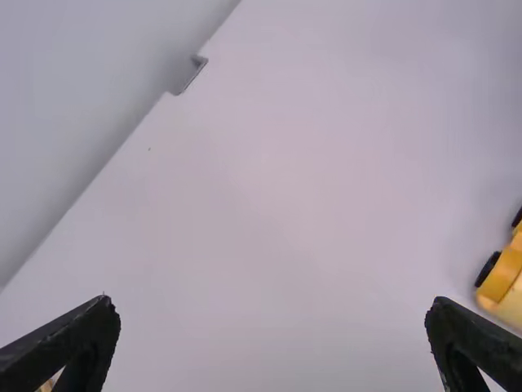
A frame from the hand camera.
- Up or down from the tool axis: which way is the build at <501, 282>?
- down
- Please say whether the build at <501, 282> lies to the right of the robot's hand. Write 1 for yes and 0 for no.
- 1
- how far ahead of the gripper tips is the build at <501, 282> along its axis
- 74 millimetres
